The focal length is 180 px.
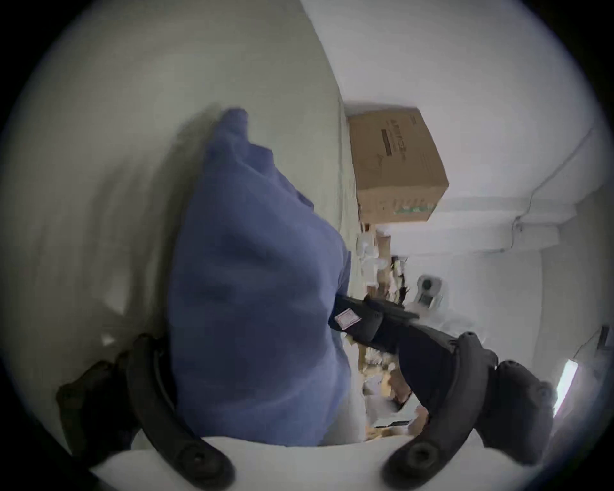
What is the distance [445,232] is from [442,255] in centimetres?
64.1

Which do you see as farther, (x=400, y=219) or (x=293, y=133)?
(x=400, y=219)

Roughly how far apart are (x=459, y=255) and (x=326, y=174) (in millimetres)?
3688

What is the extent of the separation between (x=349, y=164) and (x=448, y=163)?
1360 millimetres

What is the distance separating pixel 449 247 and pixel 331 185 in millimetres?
3288

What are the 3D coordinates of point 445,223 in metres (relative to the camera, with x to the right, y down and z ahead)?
(2.068, -0.336, 2.202)

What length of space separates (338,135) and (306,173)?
1.194ft

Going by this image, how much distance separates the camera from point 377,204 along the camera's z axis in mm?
983

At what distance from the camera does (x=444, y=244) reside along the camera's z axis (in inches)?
99.96

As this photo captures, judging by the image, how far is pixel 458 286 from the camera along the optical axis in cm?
257.3

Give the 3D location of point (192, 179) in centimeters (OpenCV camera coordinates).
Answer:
(-5.4, -3.2, 7.2)

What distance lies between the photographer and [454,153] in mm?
1093

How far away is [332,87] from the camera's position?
1.651ft

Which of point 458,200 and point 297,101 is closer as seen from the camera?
point 297,101

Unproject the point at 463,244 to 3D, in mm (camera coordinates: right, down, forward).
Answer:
(2736, -35, 2429)

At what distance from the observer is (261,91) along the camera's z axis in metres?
0.12

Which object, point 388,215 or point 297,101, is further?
point 388,215

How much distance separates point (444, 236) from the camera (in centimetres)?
239.5

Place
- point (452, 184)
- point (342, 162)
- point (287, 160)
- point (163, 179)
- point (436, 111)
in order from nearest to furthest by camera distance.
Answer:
1. point (163, 179)
2. point (287, 160)
3. point (342, 162)
4. point (436, 111)
5. point (452, 184)

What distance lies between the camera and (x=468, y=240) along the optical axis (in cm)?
234.6

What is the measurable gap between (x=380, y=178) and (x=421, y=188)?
0.707 ft

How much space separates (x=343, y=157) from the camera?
1.693ft

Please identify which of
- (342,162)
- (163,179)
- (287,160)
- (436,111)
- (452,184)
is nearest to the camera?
(163,179)
